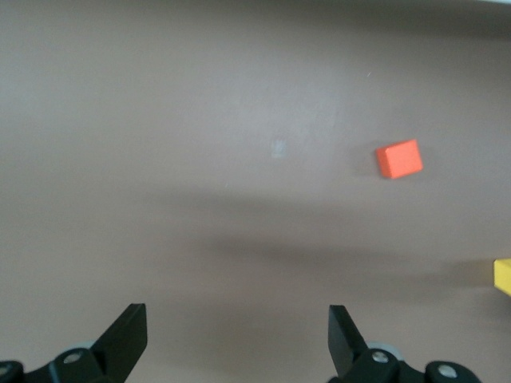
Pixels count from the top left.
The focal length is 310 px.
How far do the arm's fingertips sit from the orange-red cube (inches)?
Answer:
Around 16.4in, I'd say.
